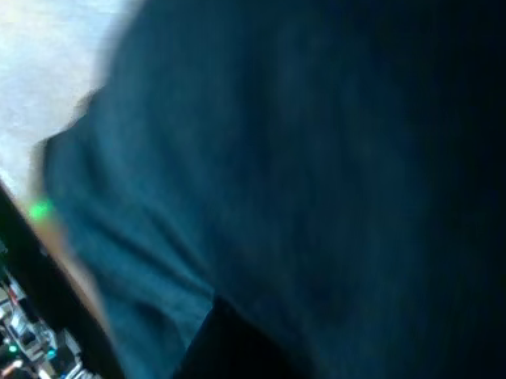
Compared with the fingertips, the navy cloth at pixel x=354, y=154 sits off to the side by 2 cm right.
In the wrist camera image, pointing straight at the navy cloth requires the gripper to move up.
